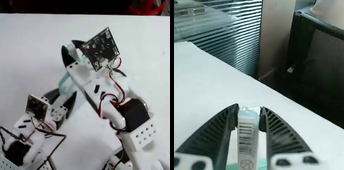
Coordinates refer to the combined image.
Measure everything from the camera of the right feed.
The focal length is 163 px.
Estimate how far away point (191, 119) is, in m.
0.415
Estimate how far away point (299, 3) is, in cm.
136.0
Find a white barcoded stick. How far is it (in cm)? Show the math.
Position in the image: (247, 134)
Edges: (237, 139), (258, 139)
Apparent span = 258 - 237 = 21 px
True span ≈ 1.7 cm
Distance from the camera = focal length × true span / apparent span = 163 × 1.7 / 21 = 13.2 cm
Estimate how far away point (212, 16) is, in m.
0.830
